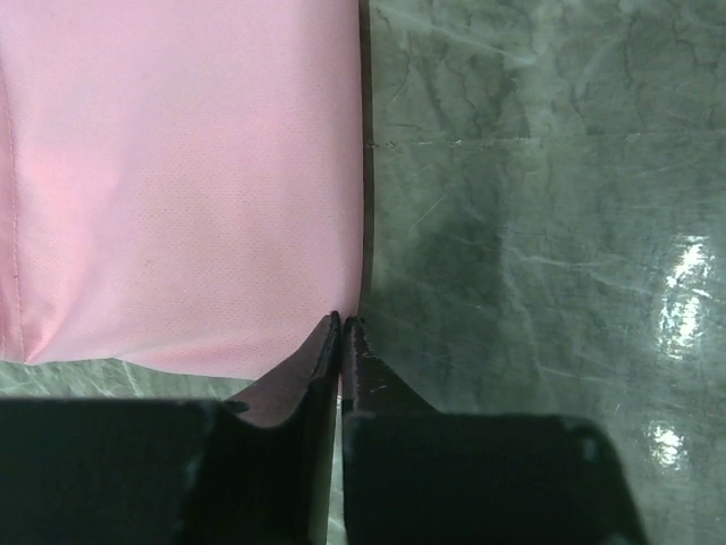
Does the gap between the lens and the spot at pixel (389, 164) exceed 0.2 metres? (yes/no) No.
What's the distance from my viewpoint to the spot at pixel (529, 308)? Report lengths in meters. Approx. 0.132 metres.
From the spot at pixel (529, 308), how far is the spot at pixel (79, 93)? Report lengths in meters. Approx. 0.185 metres.
